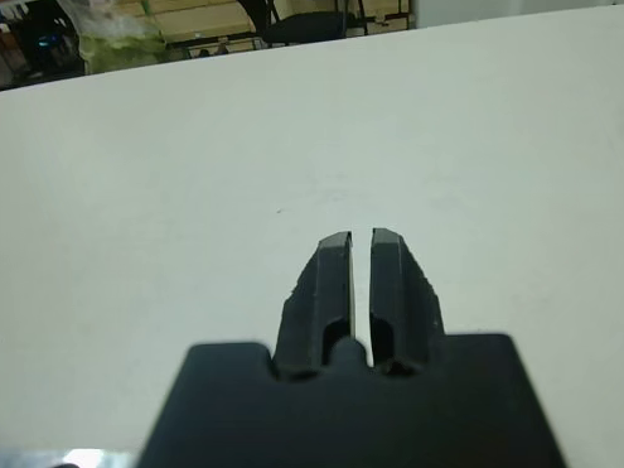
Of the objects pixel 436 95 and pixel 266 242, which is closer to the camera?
pixel 266 242

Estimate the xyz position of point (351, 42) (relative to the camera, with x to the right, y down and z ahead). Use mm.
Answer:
(52, -248, 496)

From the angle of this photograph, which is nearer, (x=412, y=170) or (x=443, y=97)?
(x=412, y=170)

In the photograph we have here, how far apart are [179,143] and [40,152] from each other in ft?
0.45

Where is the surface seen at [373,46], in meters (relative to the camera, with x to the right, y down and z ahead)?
(0.077, -0.231, 0.467)

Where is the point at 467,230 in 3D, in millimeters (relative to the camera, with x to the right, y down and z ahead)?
(82, -2, 191)

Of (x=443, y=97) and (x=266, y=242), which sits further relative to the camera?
(x=443, y=97)

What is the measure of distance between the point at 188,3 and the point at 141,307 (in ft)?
7.33

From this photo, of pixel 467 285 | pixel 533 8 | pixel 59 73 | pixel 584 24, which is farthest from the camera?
pixel 59 73

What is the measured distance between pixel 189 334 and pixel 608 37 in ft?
1.66

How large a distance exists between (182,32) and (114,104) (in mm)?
1929

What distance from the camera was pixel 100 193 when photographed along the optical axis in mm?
288

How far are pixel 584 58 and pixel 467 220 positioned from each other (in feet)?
0.94

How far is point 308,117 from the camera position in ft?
1.09

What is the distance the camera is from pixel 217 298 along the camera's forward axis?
0.615 ft

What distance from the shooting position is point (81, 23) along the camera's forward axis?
1.82 metres

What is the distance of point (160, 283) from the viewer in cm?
20.4

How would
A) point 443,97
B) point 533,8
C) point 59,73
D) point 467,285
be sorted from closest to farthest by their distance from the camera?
point 467,285 → point 443,97 → point 533,8 → point 59,73

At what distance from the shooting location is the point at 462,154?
248 millimetres

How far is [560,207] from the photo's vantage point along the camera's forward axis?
19.2 centimetres

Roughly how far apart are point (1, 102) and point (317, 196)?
49.1cm

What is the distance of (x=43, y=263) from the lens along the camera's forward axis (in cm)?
23.7

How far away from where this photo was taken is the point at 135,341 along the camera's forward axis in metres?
0.18
